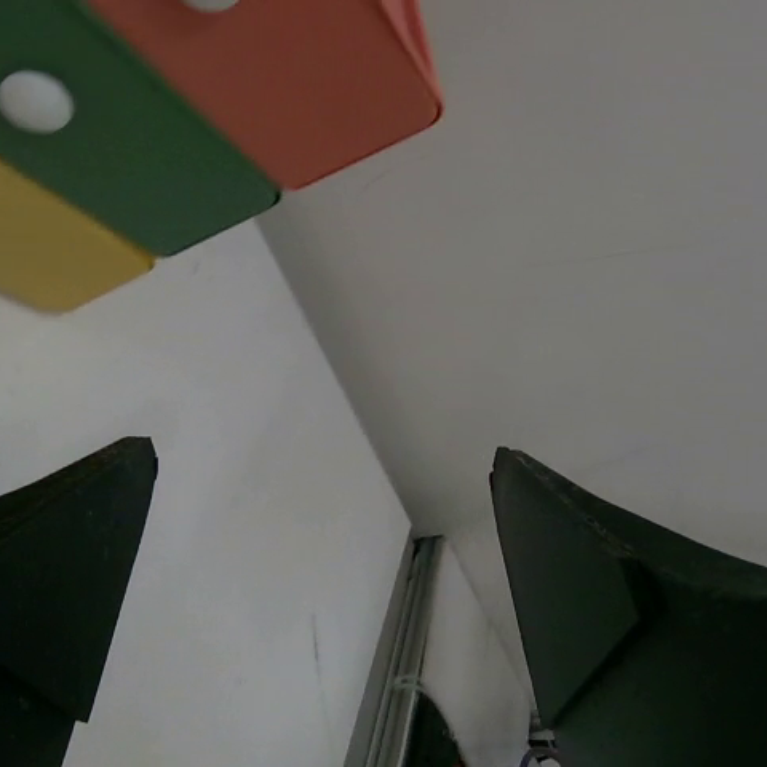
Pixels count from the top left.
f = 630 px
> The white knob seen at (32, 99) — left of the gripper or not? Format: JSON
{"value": true}
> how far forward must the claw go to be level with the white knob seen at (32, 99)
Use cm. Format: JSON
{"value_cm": 11.6}
